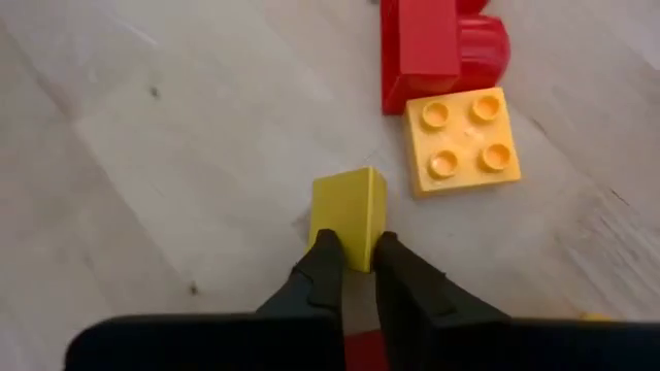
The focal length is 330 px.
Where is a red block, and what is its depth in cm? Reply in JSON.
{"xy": [446, 52], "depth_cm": 8.6}
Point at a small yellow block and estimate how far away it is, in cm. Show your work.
Pixel: (349, 197)
Edges: (311, 214), (385, 221)
Apparent size = √((385 - 311)² + (221 - 214)²) = 74 px
Actual size ≈ 2.2 cm
Depth = focal length · actual size / apparent size = 330 · 2.2 / 74 = 9.8 cm
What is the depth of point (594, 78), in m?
0.099
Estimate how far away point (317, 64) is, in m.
0.106
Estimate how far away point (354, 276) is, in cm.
10.2
